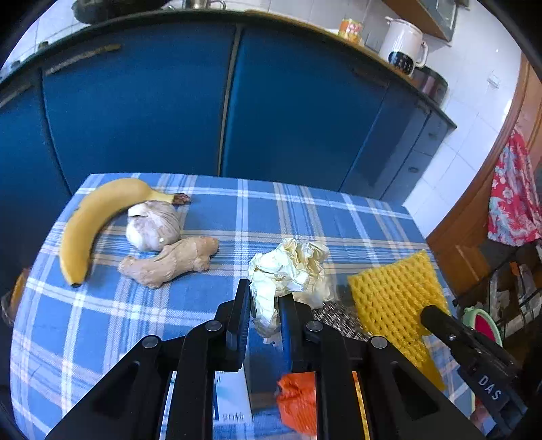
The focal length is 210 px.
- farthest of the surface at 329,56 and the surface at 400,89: the surface at 400,89
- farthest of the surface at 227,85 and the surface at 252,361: the surface at 227,85
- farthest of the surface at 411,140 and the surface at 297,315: the surface at 411,140
